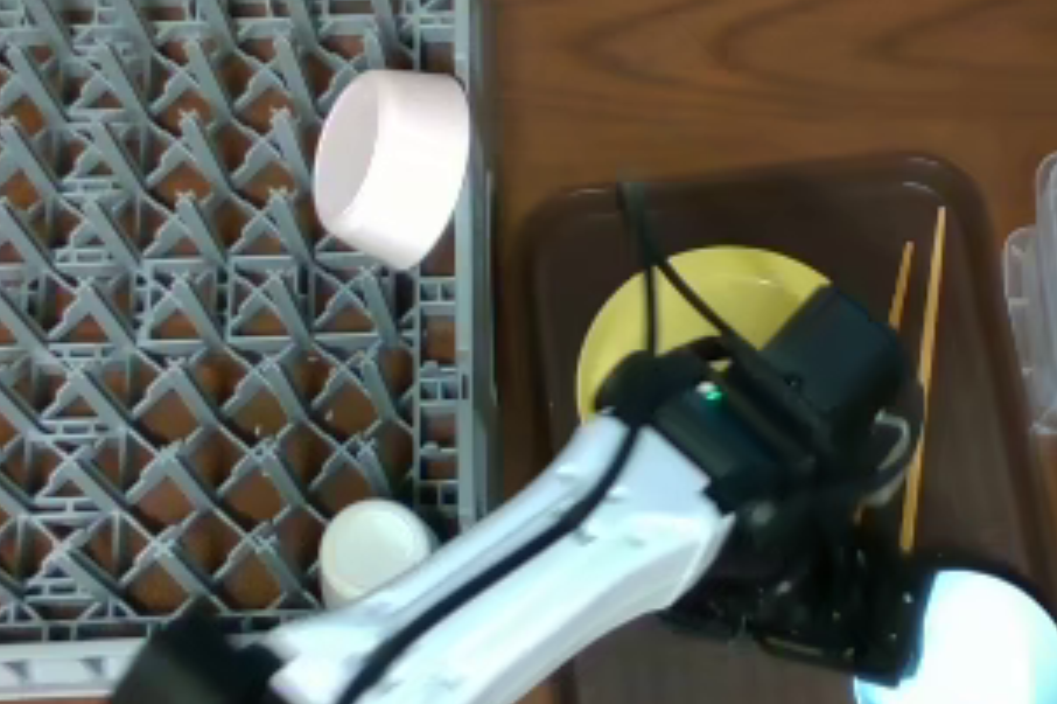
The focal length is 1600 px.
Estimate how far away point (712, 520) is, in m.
0.560
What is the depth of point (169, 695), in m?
0.448
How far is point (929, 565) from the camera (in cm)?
74.8
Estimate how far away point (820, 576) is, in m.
0.715
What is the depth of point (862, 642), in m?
0.716
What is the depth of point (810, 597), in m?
0.718
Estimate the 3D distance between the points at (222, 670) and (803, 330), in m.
0.296
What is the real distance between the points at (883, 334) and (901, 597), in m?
0.149
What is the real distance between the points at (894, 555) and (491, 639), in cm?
28.5
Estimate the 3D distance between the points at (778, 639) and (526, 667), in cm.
24.6
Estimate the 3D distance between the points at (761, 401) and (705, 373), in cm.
4.9
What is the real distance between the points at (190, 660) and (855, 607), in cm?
35.7
